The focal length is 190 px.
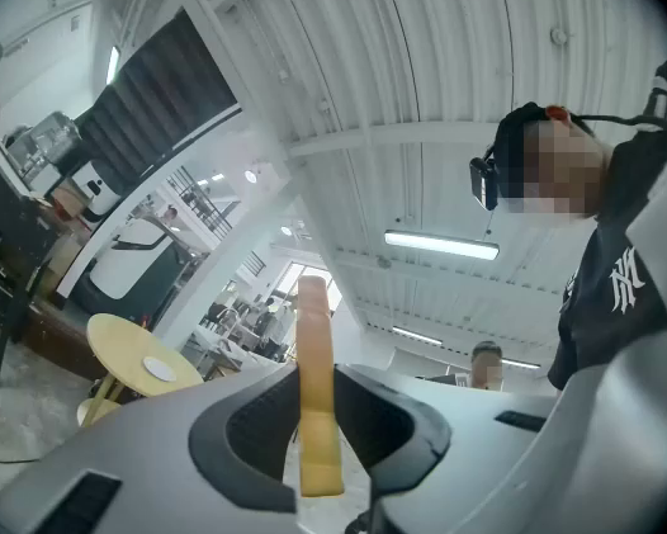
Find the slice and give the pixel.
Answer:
(313, 320)

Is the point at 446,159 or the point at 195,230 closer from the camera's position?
the point at 446,159

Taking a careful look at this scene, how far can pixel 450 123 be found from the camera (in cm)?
108.0

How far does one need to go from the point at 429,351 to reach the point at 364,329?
171.0 centimetres

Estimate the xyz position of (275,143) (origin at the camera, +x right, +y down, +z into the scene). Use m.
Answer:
(-0.560, -1.235, 1.661)

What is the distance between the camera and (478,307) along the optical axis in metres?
2.693

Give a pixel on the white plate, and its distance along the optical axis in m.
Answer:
(152, 369), 0.478 m

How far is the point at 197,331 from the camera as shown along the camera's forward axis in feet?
4.331

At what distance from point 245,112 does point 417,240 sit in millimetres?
2125

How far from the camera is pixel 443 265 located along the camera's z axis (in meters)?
2.395

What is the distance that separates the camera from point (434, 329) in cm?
379.1

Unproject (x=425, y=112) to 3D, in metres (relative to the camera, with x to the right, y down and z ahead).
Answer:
(0.711, -1.158, 1.144)

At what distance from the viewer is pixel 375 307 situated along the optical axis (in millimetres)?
4293

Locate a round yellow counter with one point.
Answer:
(117, 344)

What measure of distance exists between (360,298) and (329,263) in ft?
5.304

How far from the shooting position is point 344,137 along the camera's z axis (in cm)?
144.2

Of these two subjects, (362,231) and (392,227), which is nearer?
(392,227)

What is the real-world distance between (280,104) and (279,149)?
1.500ft

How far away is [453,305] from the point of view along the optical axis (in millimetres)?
2979
